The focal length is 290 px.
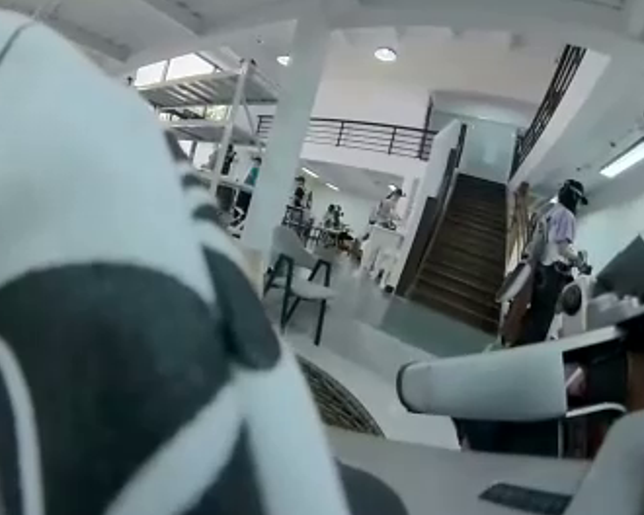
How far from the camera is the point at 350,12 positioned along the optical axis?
2.161m

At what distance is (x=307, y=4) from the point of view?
2.246 metres

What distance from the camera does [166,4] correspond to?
2.271 m

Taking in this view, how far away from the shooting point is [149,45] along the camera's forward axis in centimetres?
325.5

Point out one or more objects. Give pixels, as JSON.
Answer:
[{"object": "cushion", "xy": [100, 406]}]

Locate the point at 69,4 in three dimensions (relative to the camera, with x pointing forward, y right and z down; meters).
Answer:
(2.003, -2.736, -3.237)

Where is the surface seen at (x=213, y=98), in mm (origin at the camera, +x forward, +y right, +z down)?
(2639, -1003, -1647)

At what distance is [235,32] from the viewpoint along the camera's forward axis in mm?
2620

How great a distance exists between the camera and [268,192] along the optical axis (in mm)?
2366

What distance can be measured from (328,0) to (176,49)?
7.341 ft

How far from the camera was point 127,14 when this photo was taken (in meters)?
2.436

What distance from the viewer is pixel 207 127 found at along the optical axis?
7.123 feet
